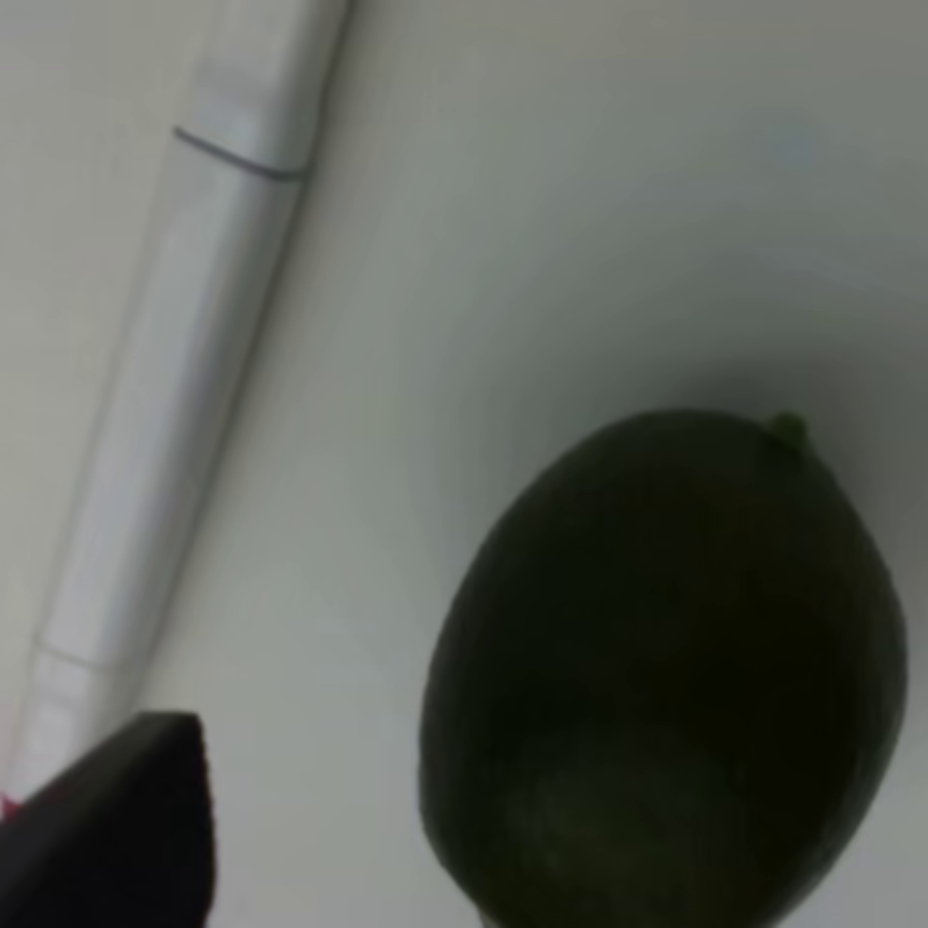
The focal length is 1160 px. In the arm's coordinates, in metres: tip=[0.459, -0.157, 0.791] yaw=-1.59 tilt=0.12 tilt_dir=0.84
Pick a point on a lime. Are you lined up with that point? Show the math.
Lime: pixel (664, 669)
Spot straight below the gripper: (610, 725)
Offset right in the image: about 0.006 m
Offset up in the image: about 0.005 m
Image right, in the arm's axes = (cos(yaw), sin(yaw)) = (cos(-1.59), sin(-1.59)) = (-0.019, -1.000)
Image up, in the arm's axes = (-sin(yaw), cos(yaw)) = (1.000, -0.019)
Move = offset right * image right + offset up * image up = 0.006 * (-0.019, -1.000) + 0.005 * (1.000, -0.019) = (0.005, -0.006) m
Target = tip + move = (0.459, -0.157) + (0.005, -0.006) = (0.464, -0.163) m
Length of the move = sqrt(0.005^2 + (-0.006)^2) = 0.008 m
Lined up (within 0.02 m)? 0.008 < 0.02, so yes
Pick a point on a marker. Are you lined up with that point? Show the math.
Marker: pixel (167, 416)
Spot straight below the gripper: (610, 725)
Offset right in the image: about -0.074 m
Offset up in the image: about 0.017 m
Image right, in the arm's axes = (cos(yaw), sin(yaw)) = (cos(-1.59), sin(-1.59)) = (-0.019, -1.000)
Image up, in the arm's axes = (-sin(yaw), cos(yaw)) = (1.000, -0.019)
Move = offset right * image right + offset up * image up = -0.074 * (-0.019, -1.000) + 0.017 * (1.000, -0.019) = (0.018, 0.074) m
Target = tip + move = (0.459, -0.157) + (0.018, 0.074) = (0.477, -0.083) m
Length of the move = sqrt(0.018^2 + 0.074^2) = 0.076 m
Lined up (within 0.02 m)? 0.076 >= 0.02, so no
